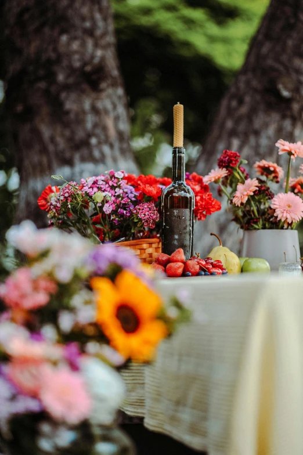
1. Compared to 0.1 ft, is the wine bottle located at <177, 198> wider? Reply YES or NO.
YES
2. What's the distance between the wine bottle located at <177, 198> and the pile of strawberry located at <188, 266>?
They're about 0.8 ft apart.
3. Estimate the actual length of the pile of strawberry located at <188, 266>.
It's 0.5 ft long.
